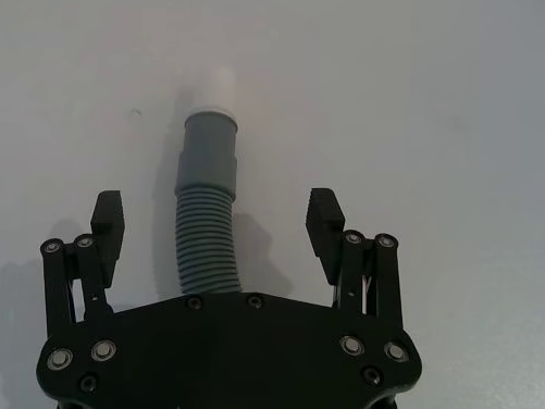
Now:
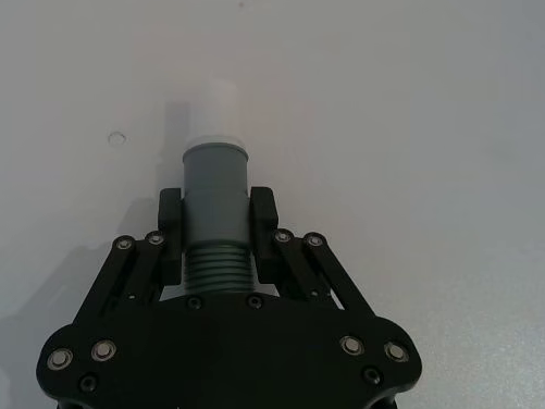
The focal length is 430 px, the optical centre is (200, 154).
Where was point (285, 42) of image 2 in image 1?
[276, 39]
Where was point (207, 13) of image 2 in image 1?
[211, 17]
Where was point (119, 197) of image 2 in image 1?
[134, 161]
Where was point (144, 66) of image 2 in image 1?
[157, 60]
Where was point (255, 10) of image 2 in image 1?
[251, 14]
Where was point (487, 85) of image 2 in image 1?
[451, 71]
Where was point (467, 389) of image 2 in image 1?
[416, 313]
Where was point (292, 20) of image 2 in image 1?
[282, 21]
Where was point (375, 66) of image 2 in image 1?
[352, 57]
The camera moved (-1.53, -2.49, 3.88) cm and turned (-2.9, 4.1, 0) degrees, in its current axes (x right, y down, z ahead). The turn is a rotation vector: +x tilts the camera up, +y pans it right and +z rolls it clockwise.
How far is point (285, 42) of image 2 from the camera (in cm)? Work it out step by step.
Match in image 1: (276, 39)
Lens distortion: small
Without the rotation = (276, 39) rotated by (2.9, -4.1, 0) degrees = (245, 17)
Disparity in x = 245 - 285 = -40 px
Pixels from centre = 245 - 200 = 45 px
Depth = (focal length × move right - pixels from centre × move ahead) / disparity = (430 × (-1.53) - 45 × 3.88) / (-40) = (-657.9 - 174.6) / (-40) = -832.5 / (-40) = 20.8 cm
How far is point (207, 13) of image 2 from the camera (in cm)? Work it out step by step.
Match in image 1: (211, 17)
Lens distortion: small
Without the rotation = (211, 17) rotated by (2.9, -4.1, 0) degrees = (180, -8)
Disparity in x = 180 - 207 = -27 px
Pixels from centre = 180 - 200 = -20 px
Depth = (focal length × move right - pixels from centre × move ahead) / disparity = (430 × (-1.53) - (-20) × 3.88) / (-27) = (-657.9 - (-77.6)) / (-27) = -580.3 / (-27) = 21.5 cm
